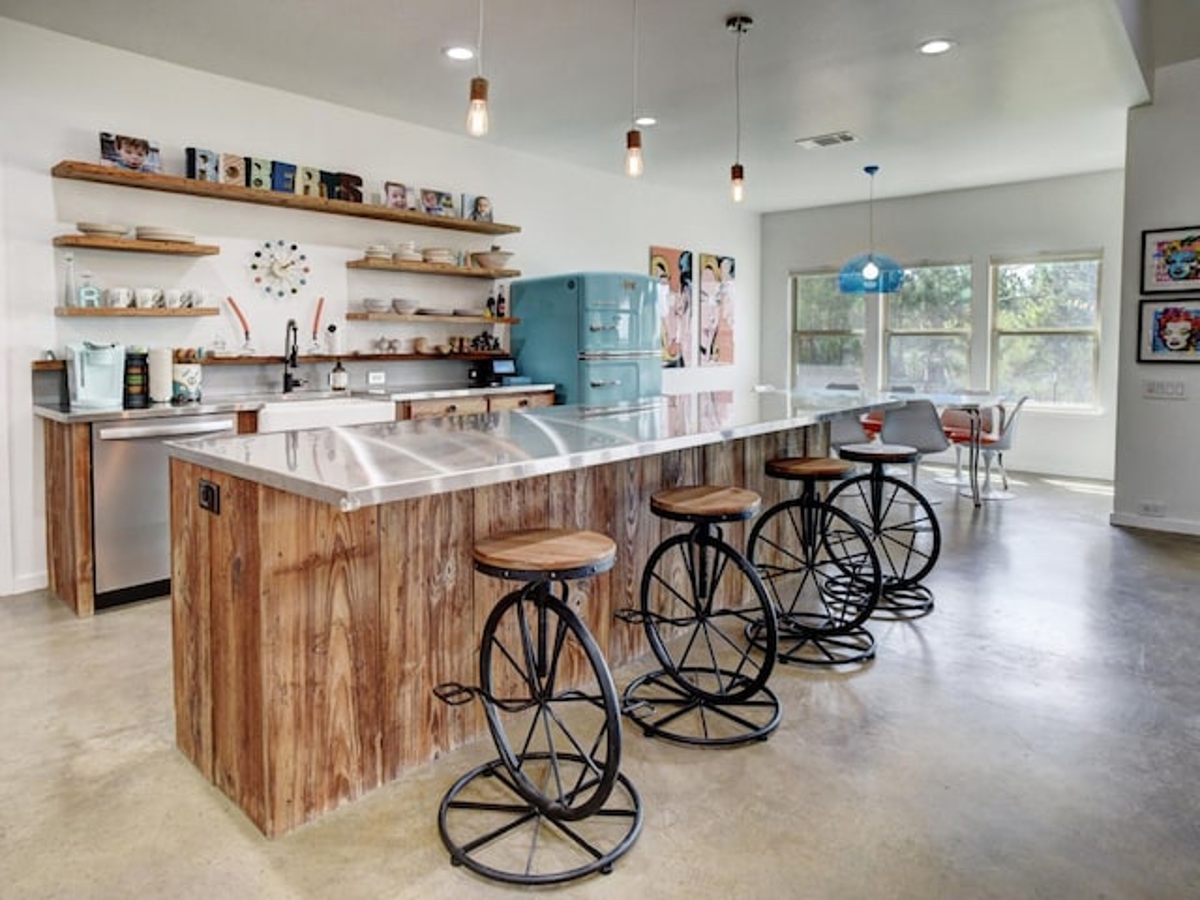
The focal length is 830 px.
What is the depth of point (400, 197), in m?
5.480
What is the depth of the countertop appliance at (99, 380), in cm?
388.5
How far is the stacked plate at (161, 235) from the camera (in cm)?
423.0
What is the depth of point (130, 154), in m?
4.219
